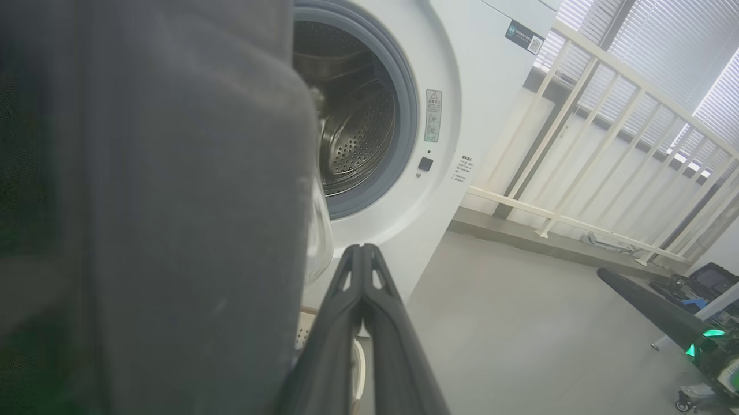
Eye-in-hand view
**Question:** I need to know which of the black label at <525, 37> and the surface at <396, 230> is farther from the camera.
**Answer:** surface at <396, 230>

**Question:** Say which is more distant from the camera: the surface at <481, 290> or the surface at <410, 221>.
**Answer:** surface at <481, 290>

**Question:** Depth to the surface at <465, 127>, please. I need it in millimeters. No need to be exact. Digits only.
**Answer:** 441

